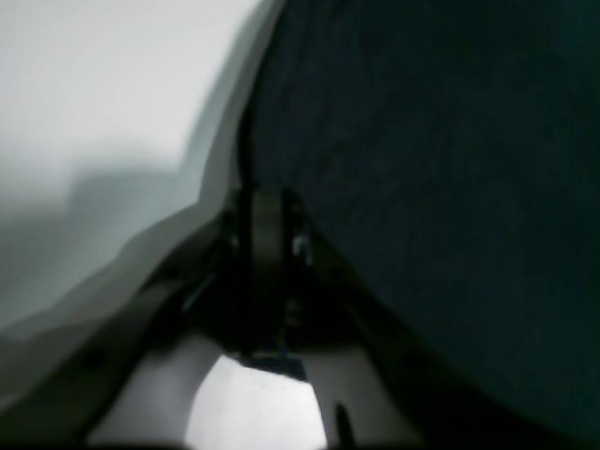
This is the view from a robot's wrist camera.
**Can you tell how far pixel [54, 140] is from the camera? I need it in millimeters. A rough figure will do. Reply in plain English.**
Looking through the camera, pixel [54, 140] is about 106 millimetres away.

**how far is it pixel [51, 243] to pixel [86, 39]
I need it in millimeters. A rough figure will do. Reply in plain English.**
A straight line from pixel [51, 243] to pixel [86, 39] would be 63 millimetres long.

**Guess how far pixel [340, 357] is from the lens. I need it in millimeters. A rough figure will do. Reply in plain English.**
In camera coordinates, pixel [340, 357] has a depth of 76 millimetres.

**camera to pixel [44, 322] longer than camera to pixel [236, 58]? Reply YES or NO.**
NO.

**So how far away from us is pixel [64, 199] in this picture? I need it in millimeters. A rough figure will do. Reply in plain English.**
In camera coordinates, pixel [64, 199] has a depth of 106 millimetres.

